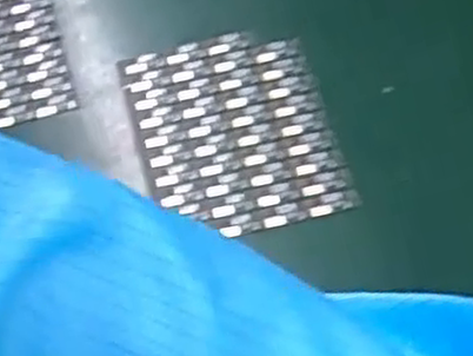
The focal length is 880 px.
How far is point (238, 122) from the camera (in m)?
0.385
